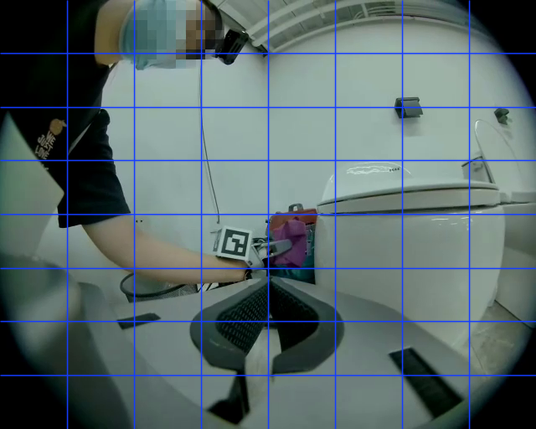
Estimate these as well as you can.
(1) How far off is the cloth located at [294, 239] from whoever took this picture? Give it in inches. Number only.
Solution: 13.4
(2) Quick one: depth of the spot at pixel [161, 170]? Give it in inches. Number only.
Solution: 16.7
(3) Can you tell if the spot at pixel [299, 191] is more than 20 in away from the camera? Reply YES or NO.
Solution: YES
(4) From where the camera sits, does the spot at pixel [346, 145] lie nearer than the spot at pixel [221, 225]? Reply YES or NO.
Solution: NO
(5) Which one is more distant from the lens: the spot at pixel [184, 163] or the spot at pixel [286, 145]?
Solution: spot at pixel [286, 145]
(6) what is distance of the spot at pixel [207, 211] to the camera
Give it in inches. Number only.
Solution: 23.2
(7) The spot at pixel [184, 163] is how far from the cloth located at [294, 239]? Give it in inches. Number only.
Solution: 22.8
